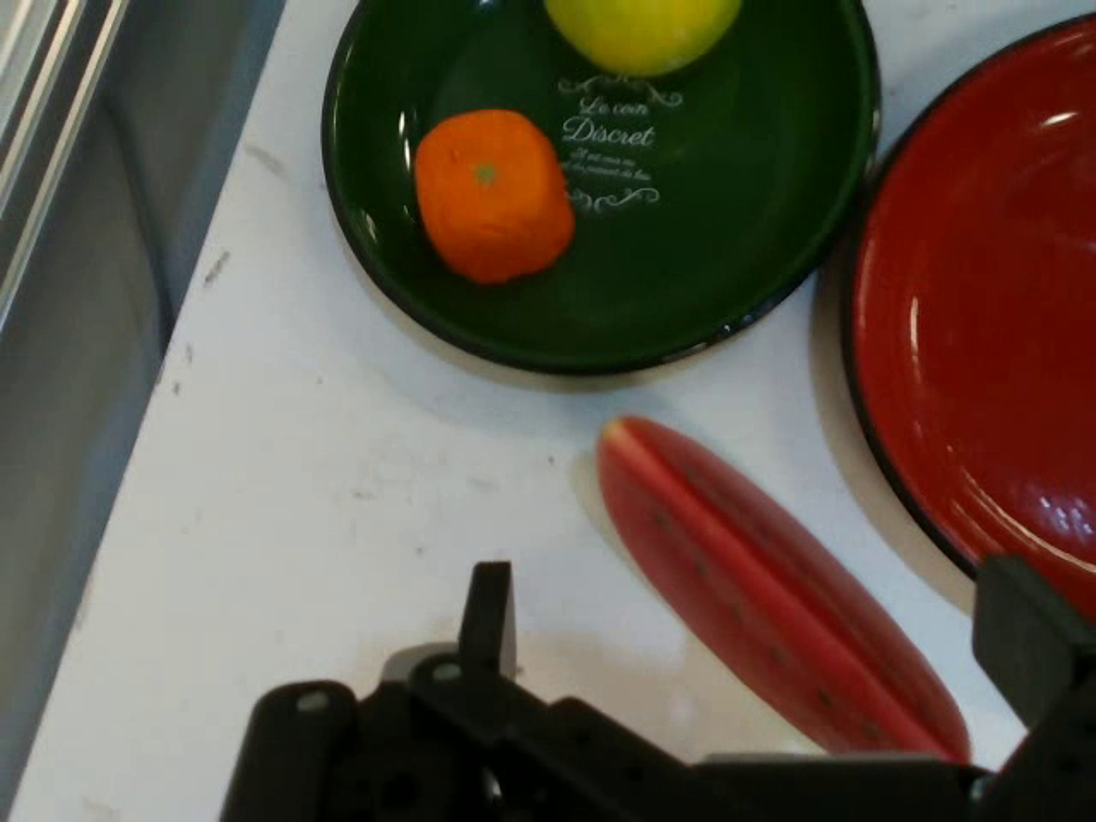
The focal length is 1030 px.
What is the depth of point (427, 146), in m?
0.41
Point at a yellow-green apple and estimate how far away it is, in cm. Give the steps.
Pixel: (641, 26)
Endpoints: (564, 39), (721, 39)
Apparent span = 721 - 564 = 157 px
Actual span ≈ 6.2 cm
Distance from the camera = focal length · actual span / apparent span = 1030 · 6.2 / 157 = 40.7 cm
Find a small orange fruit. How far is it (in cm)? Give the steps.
Pixel: (494, 194)
Endpoints: (466, 113), (518, 278)
Apparent span = √((518 - 466)² + (278 - 113)²) = 173 px
Actual span ≈ 6.7 cm
Distance from the camera = focal length · actual span / apparent span = 1030 · 6.7 / 173 = 39.9 cm
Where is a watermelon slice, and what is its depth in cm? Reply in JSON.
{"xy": [773, 600], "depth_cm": 32.6}
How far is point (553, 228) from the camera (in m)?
0.41
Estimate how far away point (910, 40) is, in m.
0.44
